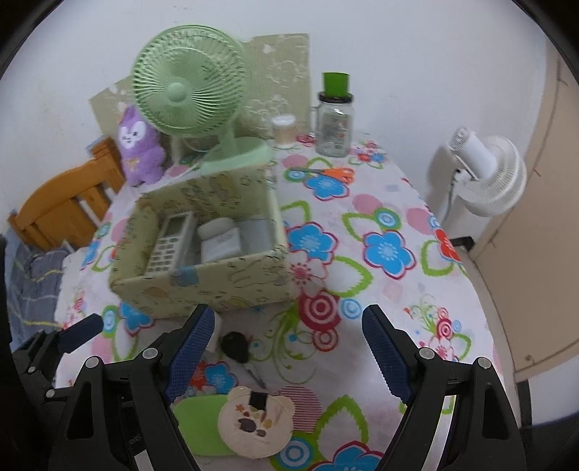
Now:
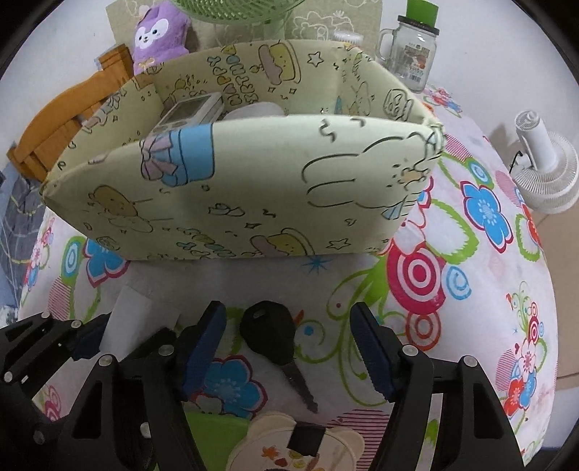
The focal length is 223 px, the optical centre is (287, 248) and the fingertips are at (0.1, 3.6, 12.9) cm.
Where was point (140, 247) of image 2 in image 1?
[165, 310]
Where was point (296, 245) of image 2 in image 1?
[241, 302]
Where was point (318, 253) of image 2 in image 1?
[255, 305]
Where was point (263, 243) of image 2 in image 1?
[226, 303]
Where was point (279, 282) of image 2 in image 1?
[238, 321]
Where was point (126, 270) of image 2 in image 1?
[154, 325]
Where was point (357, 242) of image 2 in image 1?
[271, 297]
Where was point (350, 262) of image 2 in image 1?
[277, 307]
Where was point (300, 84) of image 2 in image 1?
[239, 198]
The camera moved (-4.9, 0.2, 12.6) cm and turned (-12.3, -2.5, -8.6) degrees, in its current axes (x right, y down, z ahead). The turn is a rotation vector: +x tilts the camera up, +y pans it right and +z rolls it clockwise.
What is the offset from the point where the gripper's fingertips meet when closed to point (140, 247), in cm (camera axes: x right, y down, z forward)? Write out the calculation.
In image 1: (165, 310)
Lens distortion: too large to triangulate
Depth: about 11.6 cm
Right of the camera: about -9.0 cm
Down from the camera: about -0.1 cm
Offset = (right, down, depth) - fingertips = (-9.0, -0.1, 11.6) - (0.1, 3.6, 12.9) = (-9.1, -3.7, -1.3) cm
Would the fingertips close on that exact spot? no
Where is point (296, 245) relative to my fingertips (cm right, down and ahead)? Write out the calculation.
In image 1: (241, 302)
Lens distortion: small
With the camera's turn undone = (241, 302) rotated by (12.3, 2.5, 8.6) degrees = (248, 247)
Disparity in x = 248 - 296 = -48 px
Pixels from centre = 248 - 287 = -39 px
Depth = (focal length * move right - pixels from centre * move ahead) / disparity = (223 * (-4.9) - (-39) * 12.6) / (-48) = (-1092.7 - (-491.4)) / (-48) = -601.3 / (-48) = 12.5 cm
Right of the camera = (x - centre x) * depth / focal length = (296 - 287) * 12.5 / 223 = 0.5 cm
Down from the camera = (y - centre y) * depth / focal length = (245 - 248) * 12.5 / 223 = -0.2 cm
Offset = (right, down, depth) - fingertips = (0.5, -0.2, 12.5) - (0.1, 3.6, 12.9) = (0.4, -3.8, -0.4) cm
Would the fingertips close on that exact spot? no
